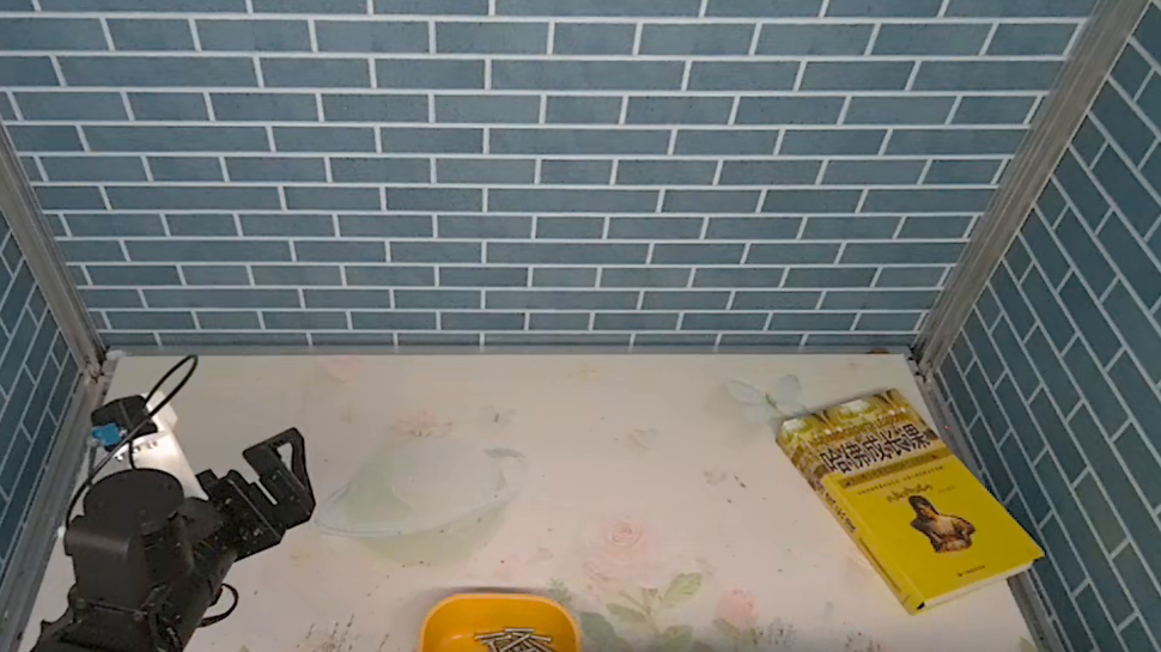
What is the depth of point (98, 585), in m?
0.515
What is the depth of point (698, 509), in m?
1.078
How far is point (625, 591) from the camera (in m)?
1.000
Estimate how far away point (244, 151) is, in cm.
103.2
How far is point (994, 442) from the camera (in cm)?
113.9
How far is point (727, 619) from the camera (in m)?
0.976
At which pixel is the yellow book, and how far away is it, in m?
(935, 535), 1.006 m
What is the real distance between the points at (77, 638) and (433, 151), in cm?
69.2
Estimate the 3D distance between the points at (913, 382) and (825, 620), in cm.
42.9
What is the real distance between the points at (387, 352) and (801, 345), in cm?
60.1
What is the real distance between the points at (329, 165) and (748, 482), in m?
0.642
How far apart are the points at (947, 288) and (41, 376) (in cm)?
121.0
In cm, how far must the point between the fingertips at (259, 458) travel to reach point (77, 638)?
22.5
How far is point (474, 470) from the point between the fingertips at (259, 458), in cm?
41.2
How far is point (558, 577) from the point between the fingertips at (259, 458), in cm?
41.6
